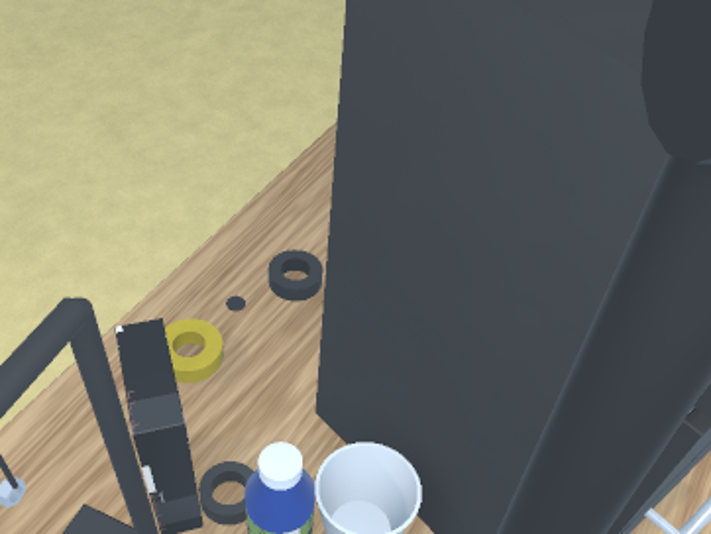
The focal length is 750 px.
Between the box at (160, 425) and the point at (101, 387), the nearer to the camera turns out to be the point at (101, 387).
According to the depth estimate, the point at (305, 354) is 74.5 cm from the camera.
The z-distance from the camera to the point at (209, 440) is 66.6 cm.
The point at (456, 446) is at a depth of 53.2 cm.
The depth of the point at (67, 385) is 69.5 cm.
